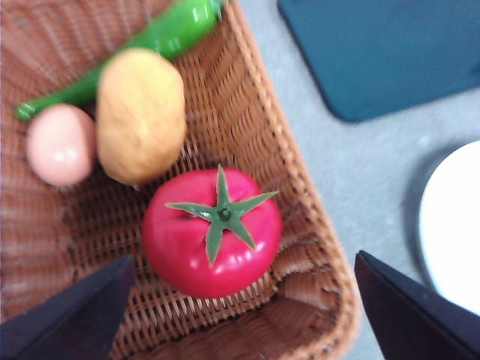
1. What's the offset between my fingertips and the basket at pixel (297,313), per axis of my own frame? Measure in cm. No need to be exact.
3 cm to the right, 8 cm down and 7 cm forward
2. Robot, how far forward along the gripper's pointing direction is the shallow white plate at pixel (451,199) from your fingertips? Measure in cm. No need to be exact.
16 cm
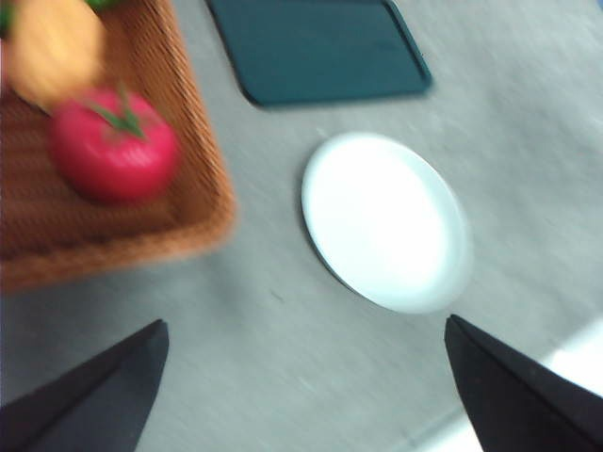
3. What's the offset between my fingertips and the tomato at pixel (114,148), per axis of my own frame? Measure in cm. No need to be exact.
13 cm to the left, 2 cm up and 18 cm forward
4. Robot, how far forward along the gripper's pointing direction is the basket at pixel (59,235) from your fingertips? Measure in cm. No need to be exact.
19 cm
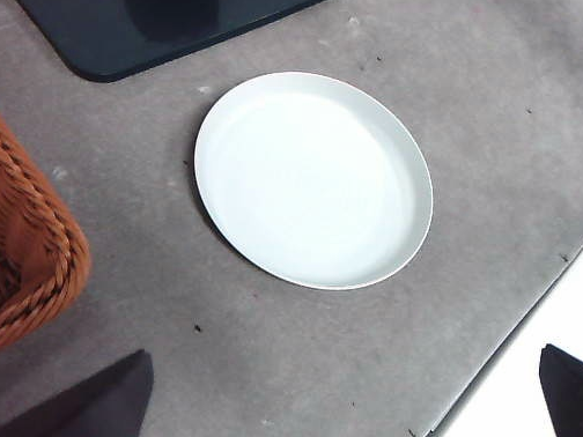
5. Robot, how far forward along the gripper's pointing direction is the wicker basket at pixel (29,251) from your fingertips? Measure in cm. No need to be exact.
16 cm
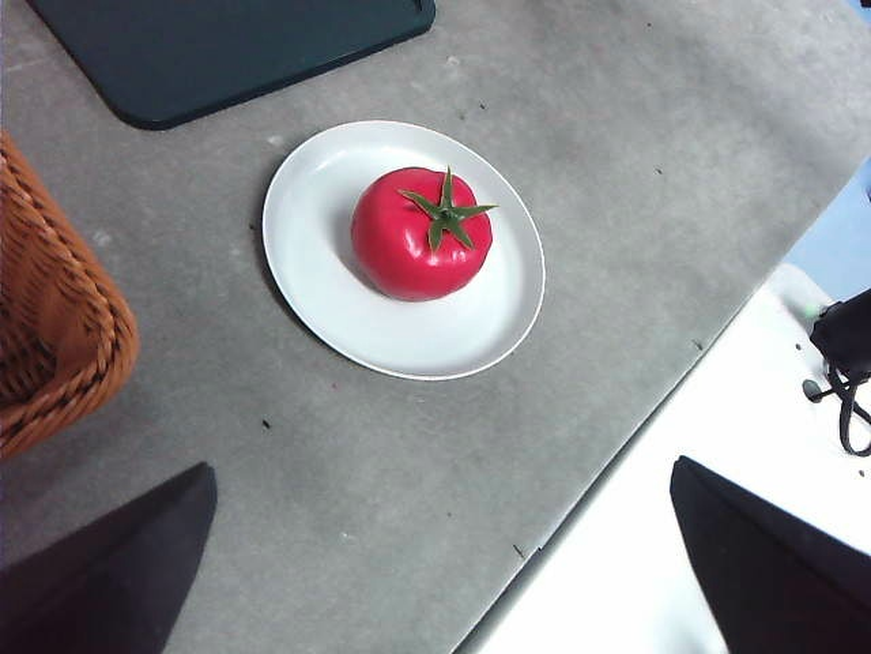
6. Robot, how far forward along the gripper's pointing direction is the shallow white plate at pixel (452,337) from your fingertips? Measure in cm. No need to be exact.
26 cm
